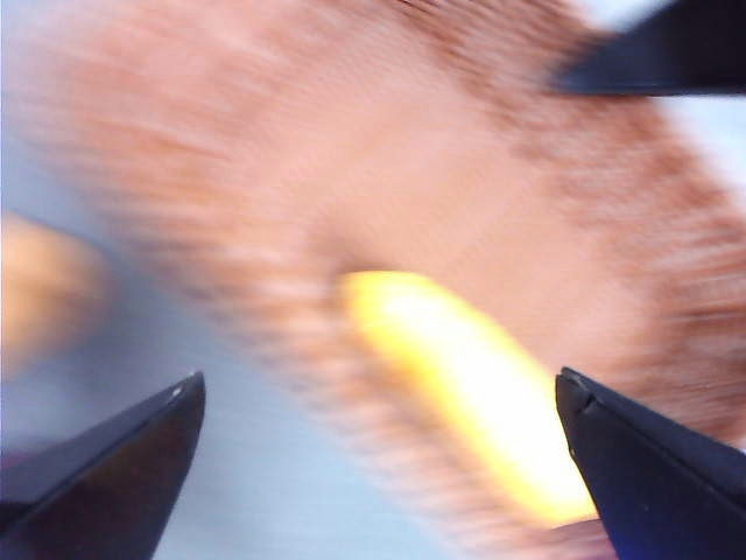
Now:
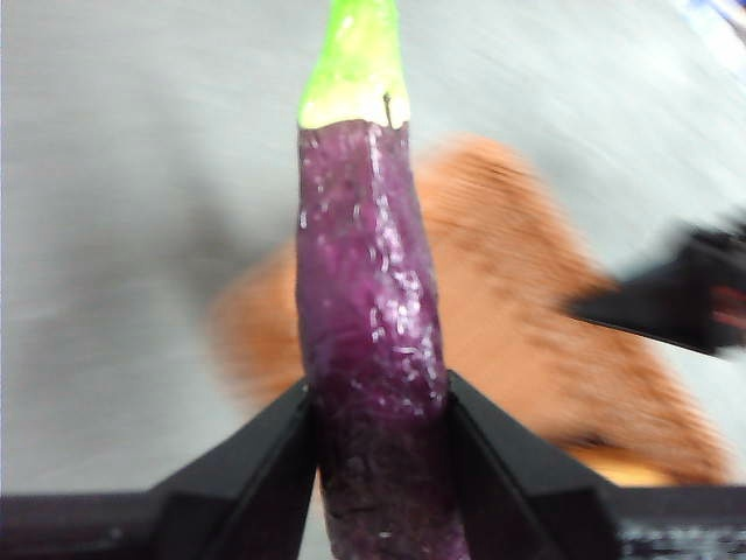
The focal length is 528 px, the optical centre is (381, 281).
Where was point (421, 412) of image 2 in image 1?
moved
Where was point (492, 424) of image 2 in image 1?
on the gripper
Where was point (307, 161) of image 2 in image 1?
moved
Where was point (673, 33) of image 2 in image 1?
out of view
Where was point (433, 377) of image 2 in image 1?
moved
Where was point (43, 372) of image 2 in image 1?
out of view
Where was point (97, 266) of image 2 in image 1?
out of view
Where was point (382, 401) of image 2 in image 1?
moved
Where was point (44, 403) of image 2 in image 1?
out of view
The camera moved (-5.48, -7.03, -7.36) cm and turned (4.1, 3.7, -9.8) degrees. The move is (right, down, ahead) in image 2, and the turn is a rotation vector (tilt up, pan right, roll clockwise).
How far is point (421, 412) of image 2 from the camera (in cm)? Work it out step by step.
Same point in image 1: it moved, so can't triangulate
Estimated depth ≈ 10.6 cm
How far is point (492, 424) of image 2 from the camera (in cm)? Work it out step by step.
Same point in image 1: it moves with the camera, so can't triangulate
Estimated depth ≈ 10.0 cm
